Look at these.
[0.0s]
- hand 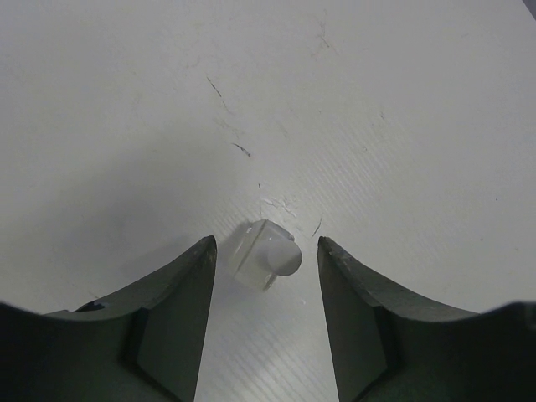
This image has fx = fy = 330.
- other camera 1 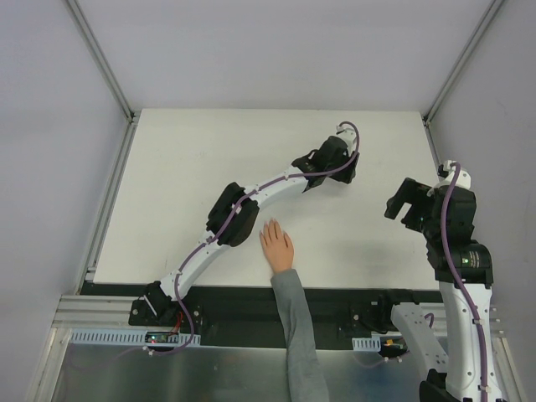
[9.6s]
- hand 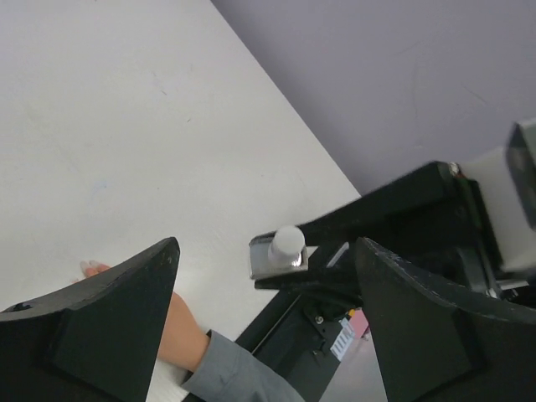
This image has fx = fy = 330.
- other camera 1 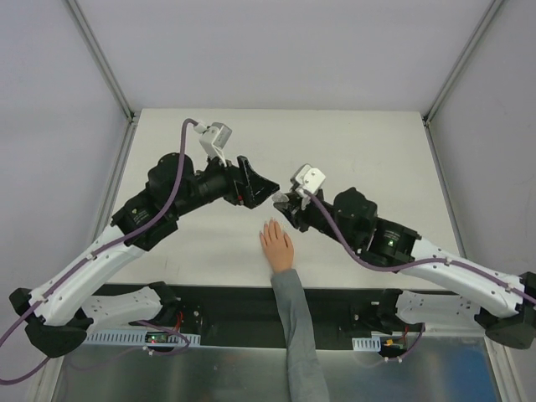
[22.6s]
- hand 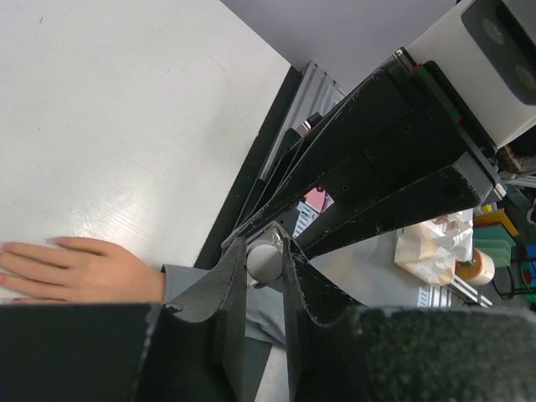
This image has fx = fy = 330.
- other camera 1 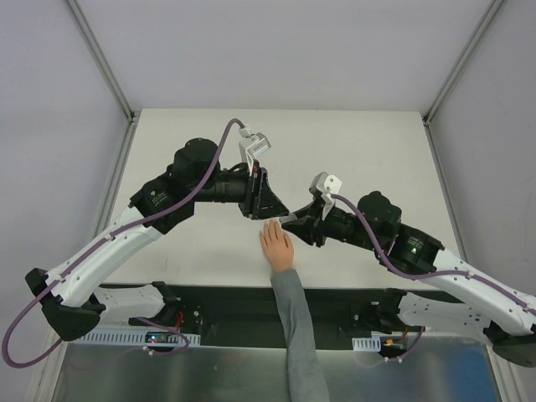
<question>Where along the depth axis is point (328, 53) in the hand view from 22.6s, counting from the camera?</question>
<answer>71.3 cm</answer>
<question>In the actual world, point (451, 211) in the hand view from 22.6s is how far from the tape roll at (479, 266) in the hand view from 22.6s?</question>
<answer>236.9 cm</answer>
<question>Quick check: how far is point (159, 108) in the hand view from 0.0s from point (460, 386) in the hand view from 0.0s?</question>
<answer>19.4 cm</answer>
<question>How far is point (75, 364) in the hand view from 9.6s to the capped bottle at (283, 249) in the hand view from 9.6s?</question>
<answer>11.4 cm</answer>
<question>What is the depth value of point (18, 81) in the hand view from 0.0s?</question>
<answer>17.6 cm</answer>
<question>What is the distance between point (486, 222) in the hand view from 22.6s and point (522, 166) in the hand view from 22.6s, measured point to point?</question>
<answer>80.7 cm</answer>
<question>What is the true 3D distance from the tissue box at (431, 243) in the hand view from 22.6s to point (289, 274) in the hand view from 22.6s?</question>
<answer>68.1 cm</answer>
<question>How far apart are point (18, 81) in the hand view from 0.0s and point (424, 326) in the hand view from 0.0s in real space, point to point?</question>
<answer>22.1 cm</answer>
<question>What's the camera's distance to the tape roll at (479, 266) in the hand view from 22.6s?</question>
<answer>210.4 cm</answer>
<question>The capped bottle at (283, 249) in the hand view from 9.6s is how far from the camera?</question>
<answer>17.4 cm</answer>
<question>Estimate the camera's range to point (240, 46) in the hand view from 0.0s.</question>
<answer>21.2 cm</answer>
